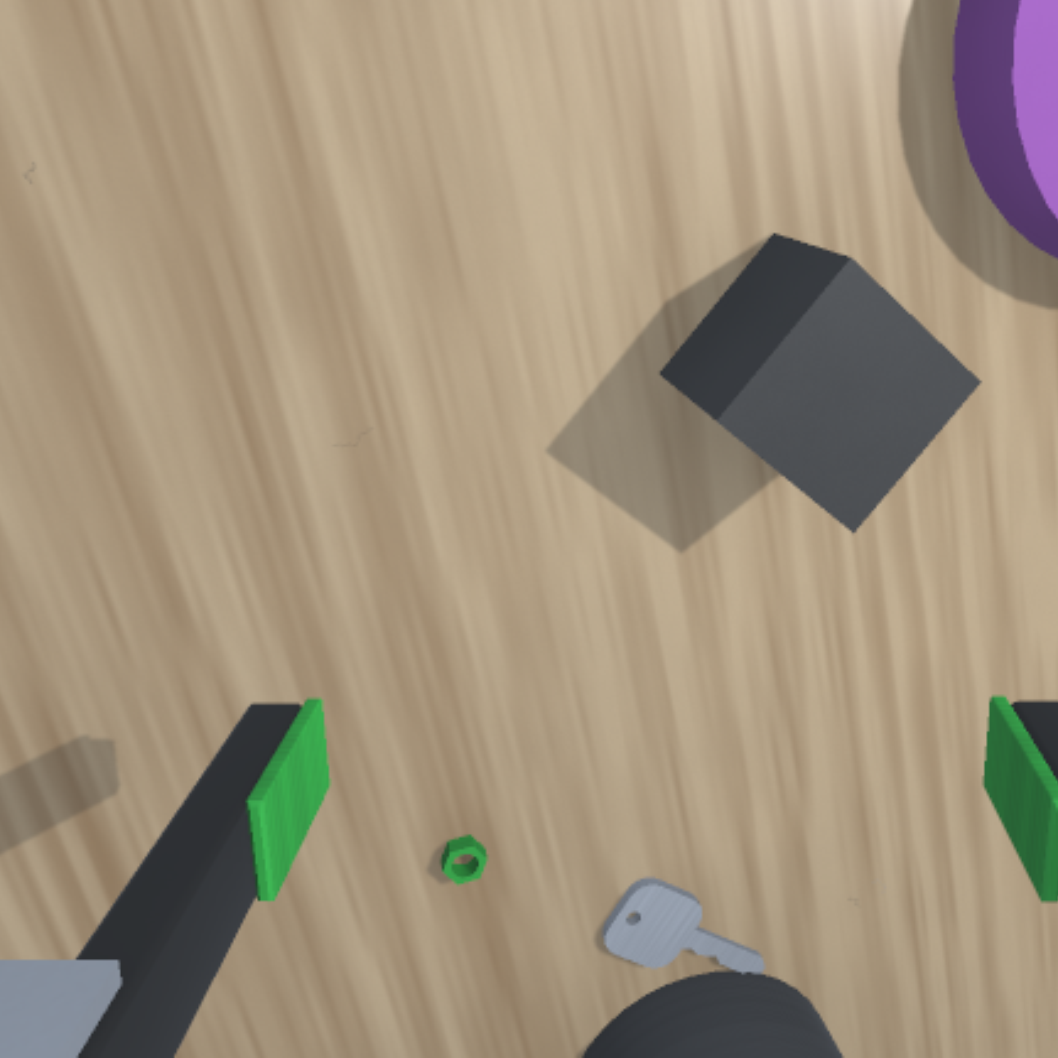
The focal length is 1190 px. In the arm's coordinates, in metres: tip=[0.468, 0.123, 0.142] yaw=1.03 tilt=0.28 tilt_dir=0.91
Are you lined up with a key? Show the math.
Key: at (668, 929)
Spot straight below the gripper: (474, 407)
Offset right in the image ~ 0.043 m
Offset up in the image ~ -0.144 m
Image right, in the arm's axes = (cos(yaw), sin(yaw)) = (cos(1.03), sin(1.03)) = (0.515, 0.857)
Image up, in the arm's axes = (-sin(yaw), cos(yaw)) = (-0.857, 0.515)
Move = offset right * image right + offset up * image up = 0.043 * (0.515, 0.857) + (-0.144) * (-0.857, 0.515) = (0.146, -0.037) m
Target = tip + move = (0.468, 0.123) + (0.146, -0.037) = (0.614, 0.086) m
Length of the move = sqrt(0.146**2 + (-0.037)**2) = 0.151 m
Lined up (within 0.02 m)? 0.151 >= 0.02, so no
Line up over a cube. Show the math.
Cube: at (821, 376)
Spot straight below the gripper: (474, 407)
Offset right in the image ~ 0.063 m
Offset up in the image ~ 0.012 m
Image right, in the arm's axes = (cos(yaw), sin(yaw)) = (cos(1.03), sin(1.03)) = (0.515, 0.857)
Image up, in the arm's axes = (-sin(yaw), cos(yaw)) = (-0.857, 0.515)
Move = offset right * image right + offset up * image up = 0.063 * (0.515, 0.857) + 0.012 * (-0.857, 0.515) = (0.022, 0.060) m
Target = tip + move = (0.468, 0.123) + (0.022, 0.060) = (0.490, 0.183) m
Length of the move = sqrt(0.022**2 + 0.060**2) = 0.064 m
Lined up before the move (within 0.02 m)? 0.064 >= 0.02, so no
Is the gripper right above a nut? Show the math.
Nut: at (470, 867)
Spot straight below the gripper: (474, 407)
Offset right in the image ~ -0.007 m
Offset up in the image ~ -0.115 m
Image right, in the arm's axes = (cos(yaw), sin(yaw)) = (cos(1.03), sin(1.03)) = (0.515, 0.857)
Image up, in the arm's axes = (-sin(yaw), cos(yaw)) = (-0.857, 0.515)
Move = offset right * image right + offset up * image up = -0.007 * (0.515, 0.857) + (-0.115) * (-0.857, 0.515) = (0.095, -0.065) m
Target = tip + move = (0.468, 0.123) + (0.095, -0.065) = (0.563, 0.058) m
Length of the move = sqrt(0.095**2 + (-0.065)**2) = 0.115 m
Lined up (within 0.02 m)? 0.115 >= 0.02, so no
